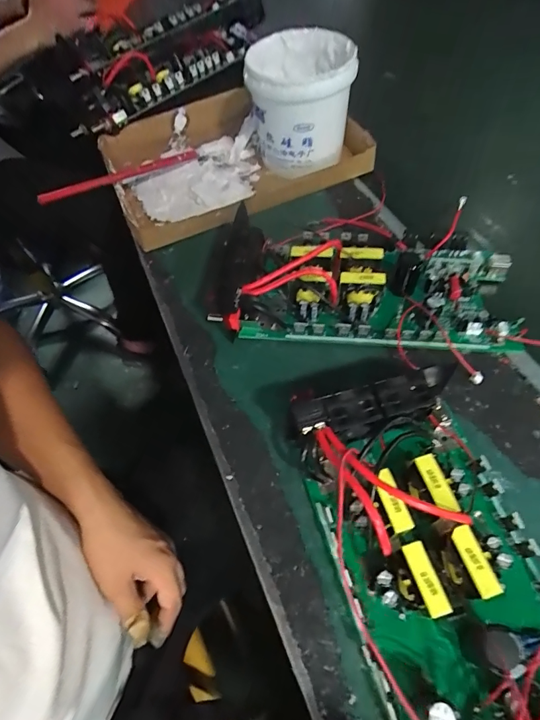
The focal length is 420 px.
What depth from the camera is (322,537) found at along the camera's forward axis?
1.013 feet

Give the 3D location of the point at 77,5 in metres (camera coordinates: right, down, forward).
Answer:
(-0.367, -0.676, 0.800)

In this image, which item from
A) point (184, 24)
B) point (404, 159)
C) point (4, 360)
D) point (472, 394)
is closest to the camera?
point (472, 394)

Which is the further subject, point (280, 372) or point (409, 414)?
point (280, 372)

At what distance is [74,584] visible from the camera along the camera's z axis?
339 mm

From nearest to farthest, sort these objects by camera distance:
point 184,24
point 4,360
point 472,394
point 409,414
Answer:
point 409,414 → point 472,394 → point 4,360 → point 184,24

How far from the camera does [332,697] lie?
0.262m

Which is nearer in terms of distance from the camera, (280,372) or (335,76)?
(280,372)

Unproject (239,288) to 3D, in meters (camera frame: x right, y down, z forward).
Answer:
(-0.028, -0.066, 0.384)

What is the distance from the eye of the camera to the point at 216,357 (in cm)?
40.9

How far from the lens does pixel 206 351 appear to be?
16.32 inches

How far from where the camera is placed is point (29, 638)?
28.5cm

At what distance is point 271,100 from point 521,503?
1.503 ft

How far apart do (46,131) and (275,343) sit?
37.98 inches

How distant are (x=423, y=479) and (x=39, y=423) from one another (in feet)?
1.121

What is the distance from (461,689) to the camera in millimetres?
254

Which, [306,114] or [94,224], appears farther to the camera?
[94,224]

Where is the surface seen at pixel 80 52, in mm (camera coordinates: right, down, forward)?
(-247, -401, 547)

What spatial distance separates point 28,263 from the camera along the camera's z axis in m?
1.227

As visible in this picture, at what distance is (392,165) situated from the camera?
0.935 metres

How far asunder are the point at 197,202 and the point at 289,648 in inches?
18.47

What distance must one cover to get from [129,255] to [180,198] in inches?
26.15

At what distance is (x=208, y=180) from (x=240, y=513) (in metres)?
0.420
